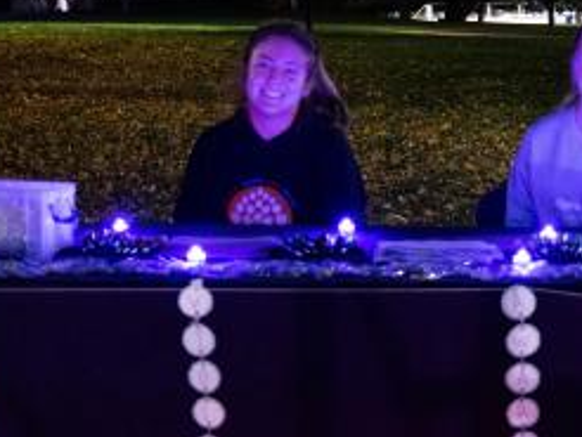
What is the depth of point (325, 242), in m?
3.492
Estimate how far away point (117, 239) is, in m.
3.537
